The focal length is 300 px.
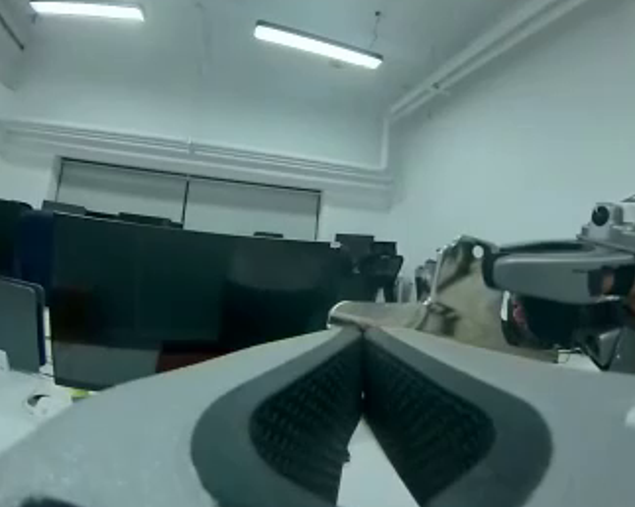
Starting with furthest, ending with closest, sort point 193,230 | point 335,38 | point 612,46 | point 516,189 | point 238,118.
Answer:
point 238,118 > point 335,38 > point 516,189 > point 612,46 > point 193,230

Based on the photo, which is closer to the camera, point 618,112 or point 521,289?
point 521,289

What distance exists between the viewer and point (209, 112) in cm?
344.6

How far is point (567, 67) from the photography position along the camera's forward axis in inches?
59.14

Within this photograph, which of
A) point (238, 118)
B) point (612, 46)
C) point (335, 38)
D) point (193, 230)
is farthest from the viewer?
point (238, 118)

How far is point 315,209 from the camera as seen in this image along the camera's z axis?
13.582 ft

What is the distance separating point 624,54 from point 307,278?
2459mm

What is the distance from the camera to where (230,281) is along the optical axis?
0.640m

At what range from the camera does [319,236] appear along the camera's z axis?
4.121 meters

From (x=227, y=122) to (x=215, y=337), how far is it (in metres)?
3.536

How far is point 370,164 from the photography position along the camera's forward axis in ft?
12.404

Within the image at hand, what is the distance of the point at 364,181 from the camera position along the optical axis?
12.631 ft

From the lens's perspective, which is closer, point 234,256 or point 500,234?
point 234,256

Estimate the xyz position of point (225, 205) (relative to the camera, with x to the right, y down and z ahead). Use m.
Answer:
(-1.224, -0.604, 3.853)

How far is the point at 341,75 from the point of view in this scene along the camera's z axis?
11.356ft

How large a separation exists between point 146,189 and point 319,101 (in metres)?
2.604

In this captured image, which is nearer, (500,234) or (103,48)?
(500,234)

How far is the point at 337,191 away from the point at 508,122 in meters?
2.441

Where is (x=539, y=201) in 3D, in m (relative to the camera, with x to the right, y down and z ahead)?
(1.764, -0.348, 1.951)

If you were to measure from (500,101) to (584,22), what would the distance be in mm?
1055

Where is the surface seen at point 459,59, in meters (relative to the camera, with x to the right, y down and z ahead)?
(1.286, -1.753, 2.138)

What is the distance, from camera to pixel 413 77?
10.838 feet

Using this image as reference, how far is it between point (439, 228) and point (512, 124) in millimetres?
1408
